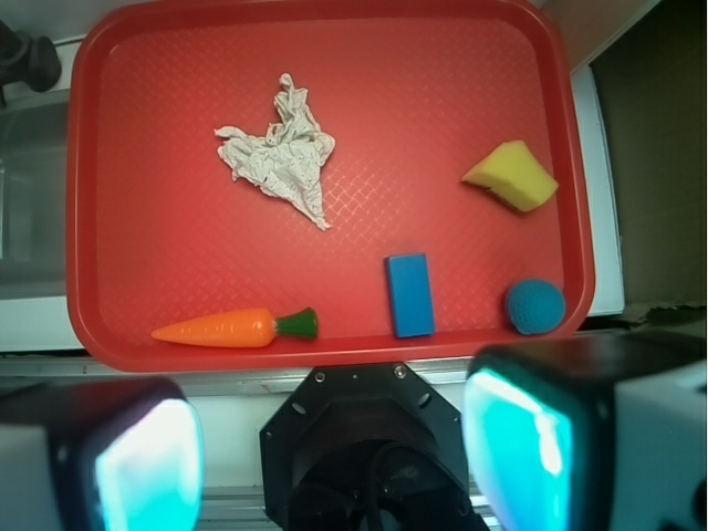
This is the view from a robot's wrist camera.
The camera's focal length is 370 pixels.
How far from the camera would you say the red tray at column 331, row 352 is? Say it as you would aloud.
Twenty-seven centimetres.

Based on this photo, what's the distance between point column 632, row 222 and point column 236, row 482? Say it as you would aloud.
Thirty-nine centimetres.

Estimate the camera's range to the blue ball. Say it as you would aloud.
Twenty-six centimetres.

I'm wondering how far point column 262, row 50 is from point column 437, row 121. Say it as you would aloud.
Sixteen centimetres.

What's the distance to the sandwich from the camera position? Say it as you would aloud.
No sandwich in this image.

